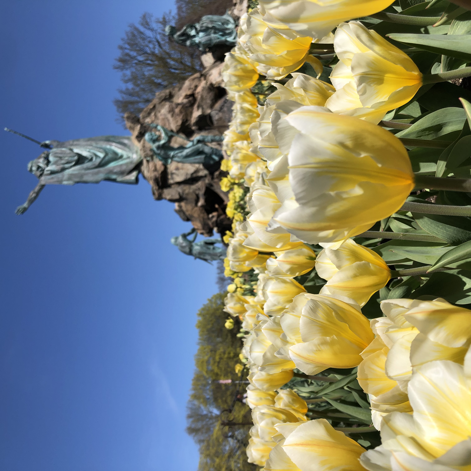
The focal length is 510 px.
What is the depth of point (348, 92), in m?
0.322
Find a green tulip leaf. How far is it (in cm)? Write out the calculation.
Pixel: (405, 245)
Opposite edges: (373, 251), (445, 244)
Size in the image = √((445 − 373)² + (251 − 244)²) = 72 px
Real size ≈ 5.1 cm
Distance from the camera = focal length × real size / size in the image = 510 × 5.1 / 72 = 36.1 cm
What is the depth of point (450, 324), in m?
0.290
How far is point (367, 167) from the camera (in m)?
0.296
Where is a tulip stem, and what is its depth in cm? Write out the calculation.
Pixel: (399, 236)
Opposite edges: (358, 234), (444, 241)
Size in the image = √((444 − 358)² + (241 − 234)²) = 86 px
Real size ≈ 5.8 cm
Distance from the camera = focal length × real size / size in the image = 510 × 5.8 / 86 = 34.4 cm
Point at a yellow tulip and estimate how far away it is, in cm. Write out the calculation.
Pixel: (341, 175)
Opposite edges: (341, 116), (341, 240)
Size in the image = 240 − 116 = 124 px
Real size ≈ 7.2 cm
Distance from the camera = focal length × real size / size in the image = 510 × 7.2 / 124 = 29.6 cm
